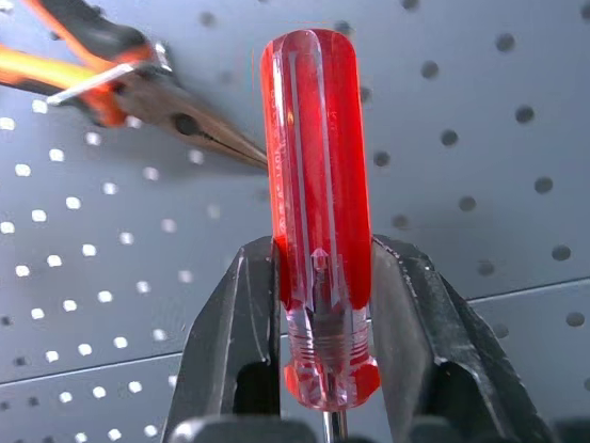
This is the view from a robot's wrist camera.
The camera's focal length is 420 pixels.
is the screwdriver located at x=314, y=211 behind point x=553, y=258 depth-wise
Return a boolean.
false
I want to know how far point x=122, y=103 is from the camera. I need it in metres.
roughly 0.158 metres
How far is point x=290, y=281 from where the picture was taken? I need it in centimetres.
roughly 10.0 centimetres
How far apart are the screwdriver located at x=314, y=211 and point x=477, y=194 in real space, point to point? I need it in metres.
roughly 0.097 metres
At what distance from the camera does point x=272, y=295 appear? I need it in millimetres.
roughly 76 millimetres
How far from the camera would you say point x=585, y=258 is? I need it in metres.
roughly 0.166 metres
